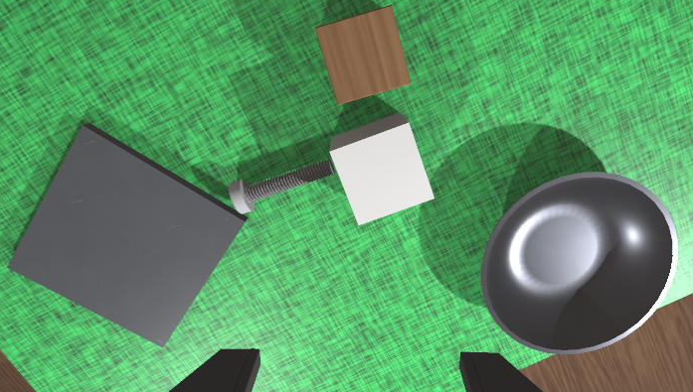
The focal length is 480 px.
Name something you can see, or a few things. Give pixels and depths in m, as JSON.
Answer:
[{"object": "bolt", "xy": [276, 185], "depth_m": 0.270}, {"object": "cube", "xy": [380, 168], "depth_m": 0.240}, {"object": "bowl", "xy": [578, 263], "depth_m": 0.296}, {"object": "tile", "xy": [125, 236], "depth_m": 0.285}]

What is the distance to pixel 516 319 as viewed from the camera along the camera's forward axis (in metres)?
0.291

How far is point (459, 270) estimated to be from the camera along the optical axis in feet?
0.989

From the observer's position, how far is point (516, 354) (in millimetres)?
320

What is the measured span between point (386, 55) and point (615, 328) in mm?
215

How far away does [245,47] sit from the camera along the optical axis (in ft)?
0.862

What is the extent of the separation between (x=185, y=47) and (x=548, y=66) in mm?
201

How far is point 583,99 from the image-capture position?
10.66 inches

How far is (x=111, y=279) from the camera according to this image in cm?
29.3

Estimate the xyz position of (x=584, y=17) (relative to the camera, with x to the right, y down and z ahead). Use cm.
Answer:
(13.0, -9.8, 25.8)

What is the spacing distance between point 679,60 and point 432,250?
0.178 m

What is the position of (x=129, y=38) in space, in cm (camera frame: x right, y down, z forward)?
(-11.5, -8.4, 26.1)

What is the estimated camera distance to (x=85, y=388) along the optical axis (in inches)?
12.79

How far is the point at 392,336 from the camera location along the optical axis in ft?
1.034

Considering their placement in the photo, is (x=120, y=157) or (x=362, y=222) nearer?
(x=362, y=222)
